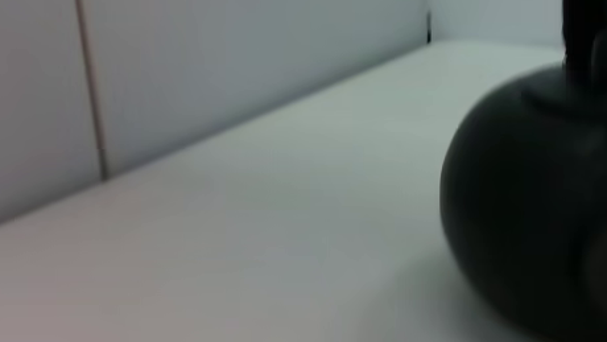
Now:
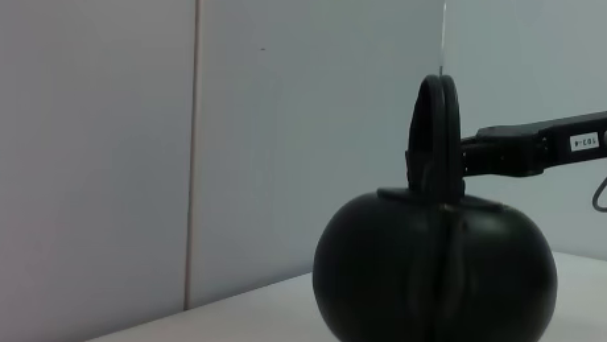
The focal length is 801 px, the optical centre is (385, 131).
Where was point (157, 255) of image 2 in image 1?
[45, 114]
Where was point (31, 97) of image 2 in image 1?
out of view
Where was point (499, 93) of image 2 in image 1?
out of view
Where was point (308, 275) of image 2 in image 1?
[274, 113]
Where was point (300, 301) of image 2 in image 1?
[262, 153]
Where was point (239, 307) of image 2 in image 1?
[179, 169]
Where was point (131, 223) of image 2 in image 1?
out of view
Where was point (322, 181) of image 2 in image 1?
out of view
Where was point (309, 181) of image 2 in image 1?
out of view
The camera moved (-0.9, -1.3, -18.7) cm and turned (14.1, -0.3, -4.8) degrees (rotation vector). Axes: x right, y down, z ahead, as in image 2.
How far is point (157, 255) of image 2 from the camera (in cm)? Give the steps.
In image 1: (45, 114)
Lens distortion: small
With the camera's turn undone = (45, 114) rotated by (-14.1, 0.3, 4.8) degrees = (37, 285)
Disparity in x = 37 - 157 = -120 px
Pixels from centre = 37 - 385 = -348 px
Depth = (focal length * move right - pixels from centre * move ahead) / disparity = (801 * (-0.9) - (-348) * (-18.7)) / (-120) = (-720.9 - 6507.6) / (-120) = -7228.5 / (-120) = 60.2 cm
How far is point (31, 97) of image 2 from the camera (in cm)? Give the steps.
In image 1: out of view, so can't triangulate
Depth by eye ~ 51.0 cm
